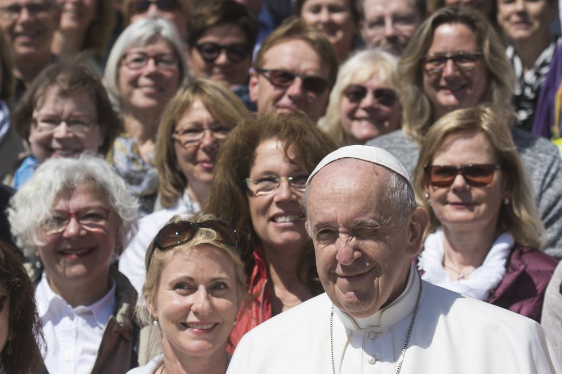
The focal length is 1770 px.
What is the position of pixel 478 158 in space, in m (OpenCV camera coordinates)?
(1.09, -0.16, 9.81)

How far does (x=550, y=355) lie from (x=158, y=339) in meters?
3.04

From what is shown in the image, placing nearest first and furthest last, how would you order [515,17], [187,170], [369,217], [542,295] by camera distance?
[369,217], [542,295], [187,170], [515,17]

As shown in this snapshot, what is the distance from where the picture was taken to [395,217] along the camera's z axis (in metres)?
6.74

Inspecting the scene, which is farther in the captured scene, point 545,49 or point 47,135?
point 545,49

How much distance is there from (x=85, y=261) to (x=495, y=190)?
2.33 metres

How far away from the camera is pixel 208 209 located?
9.98 m

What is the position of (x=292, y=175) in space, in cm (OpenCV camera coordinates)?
(6, -6, 951)

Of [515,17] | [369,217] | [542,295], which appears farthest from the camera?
[515,17]

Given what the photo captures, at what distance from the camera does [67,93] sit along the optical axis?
1215 centimetres

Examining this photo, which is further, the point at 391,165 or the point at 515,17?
the point at 515,17

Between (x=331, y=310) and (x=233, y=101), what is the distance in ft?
14.3

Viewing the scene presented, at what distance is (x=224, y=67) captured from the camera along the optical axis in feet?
45.0

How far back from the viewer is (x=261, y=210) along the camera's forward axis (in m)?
9.56

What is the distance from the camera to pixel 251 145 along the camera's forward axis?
32.4 ft

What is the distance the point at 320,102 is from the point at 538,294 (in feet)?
11.3

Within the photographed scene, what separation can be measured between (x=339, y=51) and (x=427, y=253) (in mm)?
5873

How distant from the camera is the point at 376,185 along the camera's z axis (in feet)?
22.0

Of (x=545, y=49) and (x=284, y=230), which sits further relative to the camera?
(x=545, y=49)

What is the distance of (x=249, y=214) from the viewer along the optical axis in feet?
32.5

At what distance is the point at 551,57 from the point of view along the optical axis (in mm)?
14125

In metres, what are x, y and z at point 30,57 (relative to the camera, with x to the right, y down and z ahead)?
(-2.12, -1.09, 14.98)

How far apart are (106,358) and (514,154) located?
2.54m
